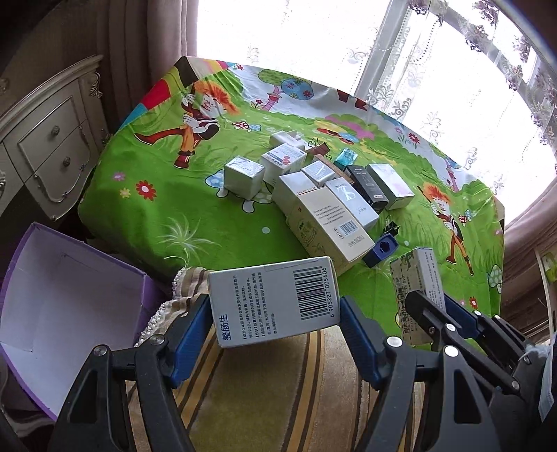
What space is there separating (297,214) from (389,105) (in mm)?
593

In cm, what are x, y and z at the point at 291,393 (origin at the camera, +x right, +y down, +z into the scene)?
(1.1, 9.9, 11.3)

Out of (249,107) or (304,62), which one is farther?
(304,62)

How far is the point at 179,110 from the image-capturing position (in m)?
0.33

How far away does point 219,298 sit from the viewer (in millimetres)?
102

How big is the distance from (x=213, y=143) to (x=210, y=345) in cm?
34.0

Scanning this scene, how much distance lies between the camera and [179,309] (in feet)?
0.54

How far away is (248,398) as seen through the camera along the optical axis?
10.3 cm

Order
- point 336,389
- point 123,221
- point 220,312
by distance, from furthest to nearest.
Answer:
point 123,221 > point 336,389 > point 220,312

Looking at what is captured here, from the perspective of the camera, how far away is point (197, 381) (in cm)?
10.5

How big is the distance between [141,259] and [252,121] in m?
0.36

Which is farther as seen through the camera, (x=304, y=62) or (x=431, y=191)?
(x=304, y=62)

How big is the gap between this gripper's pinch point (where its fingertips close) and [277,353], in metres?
0.04

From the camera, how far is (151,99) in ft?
0.90

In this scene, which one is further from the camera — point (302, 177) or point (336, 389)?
point (302, 177)

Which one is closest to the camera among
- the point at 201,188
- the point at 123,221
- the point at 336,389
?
the point at 336,389

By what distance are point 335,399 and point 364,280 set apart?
0.557 feet

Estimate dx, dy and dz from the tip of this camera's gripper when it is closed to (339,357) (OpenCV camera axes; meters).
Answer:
(0.051, 0.057, 0.014)

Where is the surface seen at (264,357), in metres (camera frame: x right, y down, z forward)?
(-0.007, 0.078, 0.128)

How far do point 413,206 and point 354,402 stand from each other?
38.8cm

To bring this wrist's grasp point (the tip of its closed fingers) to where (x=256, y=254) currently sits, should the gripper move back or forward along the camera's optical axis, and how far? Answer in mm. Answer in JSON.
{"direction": "forward", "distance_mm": 116}

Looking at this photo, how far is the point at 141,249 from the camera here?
0.22m

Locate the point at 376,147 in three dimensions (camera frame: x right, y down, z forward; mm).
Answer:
(263, -241, 473)

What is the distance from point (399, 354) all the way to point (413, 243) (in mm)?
314

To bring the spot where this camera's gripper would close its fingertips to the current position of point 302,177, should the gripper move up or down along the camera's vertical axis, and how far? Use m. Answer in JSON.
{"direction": "up", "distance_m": 0.118}

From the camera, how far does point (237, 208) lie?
275 mm

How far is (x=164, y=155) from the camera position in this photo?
295 mm
